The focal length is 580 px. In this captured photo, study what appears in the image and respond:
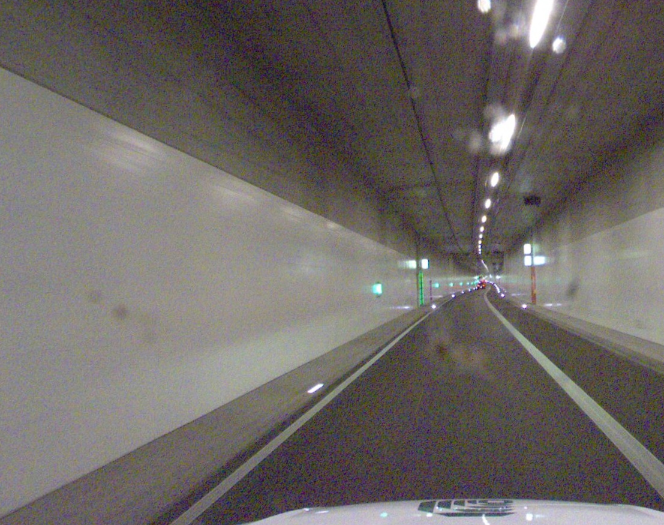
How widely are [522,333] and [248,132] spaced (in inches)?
452

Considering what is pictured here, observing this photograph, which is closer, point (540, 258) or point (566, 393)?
point (566, 393)

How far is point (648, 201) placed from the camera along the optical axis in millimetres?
12344

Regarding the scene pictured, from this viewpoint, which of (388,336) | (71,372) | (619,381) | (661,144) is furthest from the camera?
(388,336)

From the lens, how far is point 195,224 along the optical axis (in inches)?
290

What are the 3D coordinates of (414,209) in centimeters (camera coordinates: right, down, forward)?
(384, -234, 2593)

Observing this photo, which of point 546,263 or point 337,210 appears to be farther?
point 546,263

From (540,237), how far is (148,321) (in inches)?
1146

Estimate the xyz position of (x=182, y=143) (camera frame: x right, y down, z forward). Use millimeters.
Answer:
(-1594, -1329, 7156)

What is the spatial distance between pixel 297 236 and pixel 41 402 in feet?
22.7

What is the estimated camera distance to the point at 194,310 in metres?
7.24

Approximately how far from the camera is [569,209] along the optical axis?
72.8 feet

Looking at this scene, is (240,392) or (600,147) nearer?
(240,392)

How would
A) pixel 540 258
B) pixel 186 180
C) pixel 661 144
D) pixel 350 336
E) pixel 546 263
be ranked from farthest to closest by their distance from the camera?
pixel 540 258, pixel 546 263, pixel 350 336, pixel 661 144, pixel 186 180

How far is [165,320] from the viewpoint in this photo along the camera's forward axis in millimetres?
6665

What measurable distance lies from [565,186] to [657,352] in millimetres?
9969

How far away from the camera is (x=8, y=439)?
449 cm

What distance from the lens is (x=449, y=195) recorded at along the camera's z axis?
21.8m

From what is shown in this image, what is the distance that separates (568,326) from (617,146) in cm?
759

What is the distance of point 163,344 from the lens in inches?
257

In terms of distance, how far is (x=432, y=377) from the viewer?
962 cm

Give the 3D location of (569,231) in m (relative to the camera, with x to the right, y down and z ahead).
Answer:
(9.74, -1.29, 22.43)

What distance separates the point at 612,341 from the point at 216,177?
10.8 meters
